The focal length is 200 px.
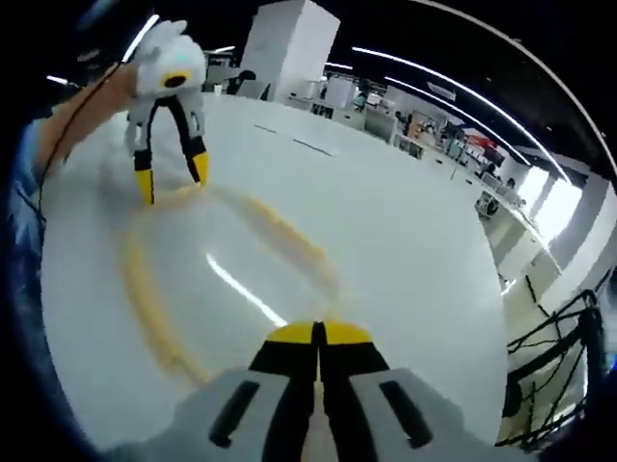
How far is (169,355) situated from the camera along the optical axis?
84 mm

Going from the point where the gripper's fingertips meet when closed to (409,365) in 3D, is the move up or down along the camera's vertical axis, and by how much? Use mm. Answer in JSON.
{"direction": "down", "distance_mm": 49}

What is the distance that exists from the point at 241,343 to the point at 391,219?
0.259 metres

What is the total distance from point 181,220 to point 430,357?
268mm

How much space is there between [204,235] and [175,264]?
42mm

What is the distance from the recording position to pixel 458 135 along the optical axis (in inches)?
151.74

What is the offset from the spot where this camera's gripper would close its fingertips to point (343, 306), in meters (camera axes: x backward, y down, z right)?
(-0.030, 0.003, 0.008)

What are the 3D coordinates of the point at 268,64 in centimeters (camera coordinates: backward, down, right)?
(-225.4, -265.7, -79.8)

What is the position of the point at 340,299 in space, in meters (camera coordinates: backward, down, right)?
(-0.162, 0.054, 0.017)

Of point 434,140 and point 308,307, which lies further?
point 434,140

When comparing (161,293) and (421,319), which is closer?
(161,293)

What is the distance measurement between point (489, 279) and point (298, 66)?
352.5 centimetres

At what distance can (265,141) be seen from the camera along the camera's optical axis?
417mm

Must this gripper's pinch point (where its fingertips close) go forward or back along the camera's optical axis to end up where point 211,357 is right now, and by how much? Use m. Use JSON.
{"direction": "back", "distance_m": 0.032}

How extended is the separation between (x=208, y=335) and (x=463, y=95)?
6.635m

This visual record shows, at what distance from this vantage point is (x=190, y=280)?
0.428 ft

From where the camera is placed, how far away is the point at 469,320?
178 millimetres

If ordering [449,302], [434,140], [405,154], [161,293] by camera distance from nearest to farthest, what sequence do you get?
[161,293] < [449,302] < [405,154] < [434,140]

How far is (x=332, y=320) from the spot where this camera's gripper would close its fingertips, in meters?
0.019

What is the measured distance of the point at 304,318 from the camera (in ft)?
0.458

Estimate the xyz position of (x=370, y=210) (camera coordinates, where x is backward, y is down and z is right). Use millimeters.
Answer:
(-294, -36, 76)

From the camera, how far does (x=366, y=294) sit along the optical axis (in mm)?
173

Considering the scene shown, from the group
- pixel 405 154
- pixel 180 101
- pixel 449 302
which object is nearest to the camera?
pixel 180 101

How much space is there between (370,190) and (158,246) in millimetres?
334

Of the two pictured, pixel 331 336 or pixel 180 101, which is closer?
pixel 331 336

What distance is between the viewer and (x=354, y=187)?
0.343 meters

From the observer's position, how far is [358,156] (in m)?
0.517
